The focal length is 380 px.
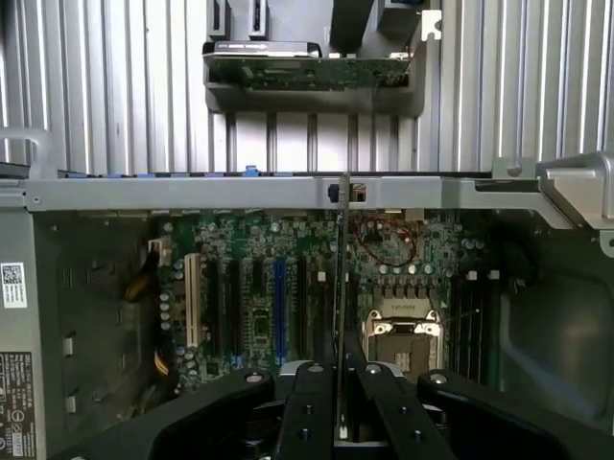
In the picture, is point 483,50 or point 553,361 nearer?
point 553,361

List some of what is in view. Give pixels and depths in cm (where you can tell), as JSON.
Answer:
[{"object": "ram", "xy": [342, 287]}, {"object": "socket", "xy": [403, 335], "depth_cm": 35.7}]

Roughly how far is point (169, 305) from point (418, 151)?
0.914 feet

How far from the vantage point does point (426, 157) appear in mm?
361

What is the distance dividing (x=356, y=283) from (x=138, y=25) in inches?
12.59

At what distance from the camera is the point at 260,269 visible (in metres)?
0.355

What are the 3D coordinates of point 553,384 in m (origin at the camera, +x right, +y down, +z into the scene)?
(0.184, 0.112, 0.278)

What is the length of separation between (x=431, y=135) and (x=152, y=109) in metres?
0.268

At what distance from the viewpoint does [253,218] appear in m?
0.354

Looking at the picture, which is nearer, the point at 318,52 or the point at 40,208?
the point at 40,208

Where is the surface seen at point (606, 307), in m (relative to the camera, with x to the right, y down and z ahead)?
(0.178, 0.043, 0.222)

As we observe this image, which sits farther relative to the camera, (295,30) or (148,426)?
(295,30)

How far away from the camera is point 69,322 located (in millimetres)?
239

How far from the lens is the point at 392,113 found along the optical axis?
35.8 cm

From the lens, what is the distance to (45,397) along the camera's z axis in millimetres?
217

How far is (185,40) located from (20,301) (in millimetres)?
269

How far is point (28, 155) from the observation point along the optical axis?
36.2 centimetres

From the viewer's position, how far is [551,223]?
21.6 cm
